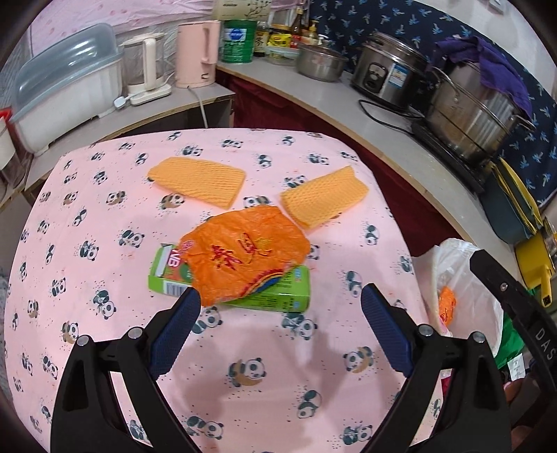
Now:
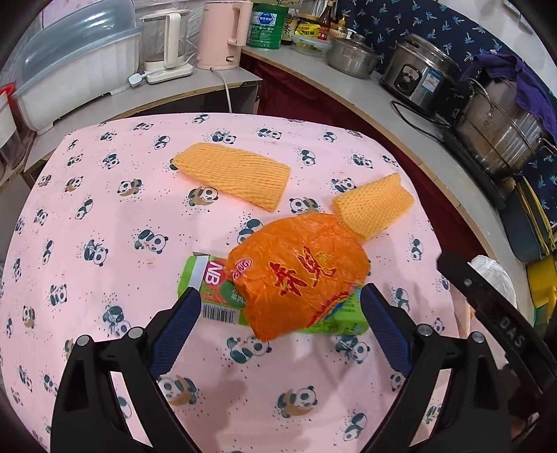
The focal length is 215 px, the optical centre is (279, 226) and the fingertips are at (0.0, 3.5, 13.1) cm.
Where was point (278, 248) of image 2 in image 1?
[220, 234]
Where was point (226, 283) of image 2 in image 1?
[183, 265]
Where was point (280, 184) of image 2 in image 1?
[235, 185]
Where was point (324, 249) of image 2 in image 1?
[265, 235]
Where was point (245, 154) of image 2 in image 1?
[207, 163]
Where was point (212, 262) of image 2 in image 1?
[174, 249]
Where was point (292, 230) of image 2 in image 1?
[236, 221]
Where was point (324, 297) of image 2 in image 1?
[257, 272]
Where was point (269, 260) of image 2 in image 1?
[211, 243]
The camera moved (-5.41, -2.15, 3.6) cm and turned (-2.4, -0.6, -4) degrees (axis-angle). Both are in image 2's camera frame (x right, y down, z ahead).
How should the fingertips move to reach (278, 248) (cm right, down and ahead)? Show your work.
Match in image 1: (220, 234)
Lens distortion: small
Without the rotation = (220, 234) rotated by (2.4, 0.6, 4) degrees = (222, 221)
Shift in x = 222 - 278 = -56 px
Pixels from centre = 222 - 279 = -57 px
Depth = (focal length × move right - pixels from centre × move ahead) / shift = (215 × (-5.41) - (-57) × 3.6) / (-56) = (-1163.15 - (-205.2)) / (-56) = -957.95 / (-56) = 17.1 cm
Right of the camera = (x - centre x) × depth / focal length = (278 - 279) × 17.1 / 215 = -0.1 cm
Down from the camera = (y - centre y) × depth / focal length = (248 - 226) × 17.1 / 215 = 1.7 cm
Offset = (right, down, depth) - fingertips = (-0.1, 1.7, 17.1) - (0.0, 3.5, 13.1) = (-0.1, -1.8, 4.0) cm
Between the fingers? no
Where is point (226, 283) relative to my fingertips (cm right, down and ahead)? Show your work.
Match in image 1: (183, 265)
Lens distortion: too large to triangulate
Depth ≈ 16.6 cm
Right of the camera ≈ -4.3 cm
Down from the camera ≈ 4.6 cm
Offset = (right, down, depth) - fingertips = (-4.3, 4.6, 16.6) - (0.0, 3.5, 13.1) = (-4.3, 1.1, 3.5) cm
Between the fingers? no
